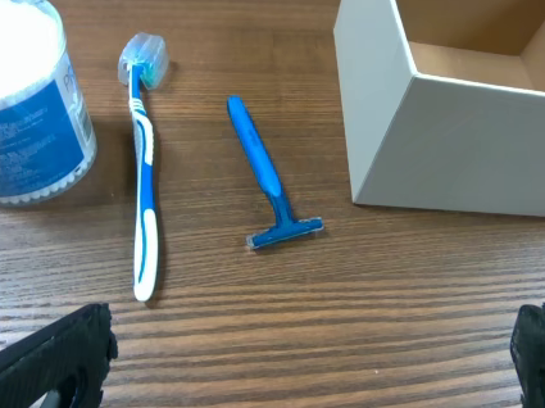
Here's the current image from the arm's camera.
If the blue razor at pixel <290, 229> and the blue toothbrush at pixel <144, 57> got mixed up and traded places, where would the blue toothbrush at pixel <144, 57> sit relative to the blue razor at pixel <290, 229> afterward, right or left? right
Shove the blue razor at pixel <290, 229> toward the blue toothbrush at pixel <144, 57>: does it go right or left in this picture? left
